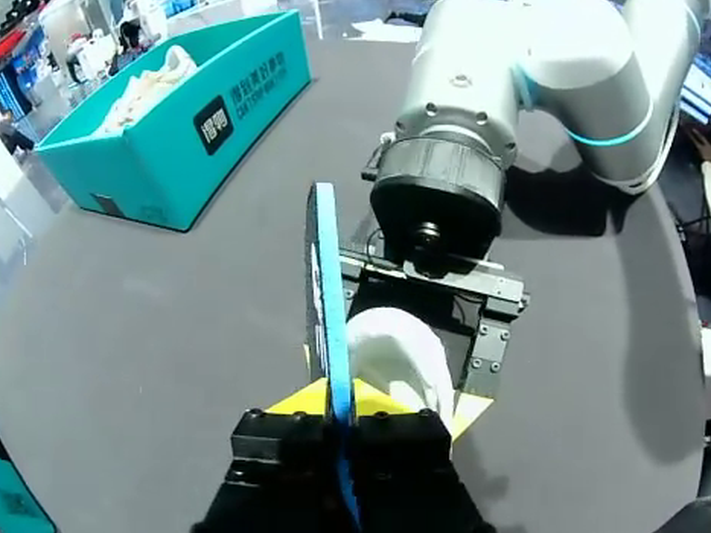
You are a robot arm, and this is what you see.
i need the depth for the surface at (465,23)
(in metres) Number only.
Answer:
0.200
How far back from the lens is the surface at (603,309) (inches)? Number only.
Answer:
9.3
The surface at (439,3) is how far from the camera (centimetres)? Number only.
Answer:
23.2
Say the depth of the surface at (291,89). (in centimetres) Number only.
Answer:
45.4
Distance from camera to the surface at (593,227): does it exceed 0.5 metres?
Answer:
no
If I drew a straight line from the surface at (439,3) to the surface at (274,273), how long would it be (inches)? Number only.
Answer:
12.3
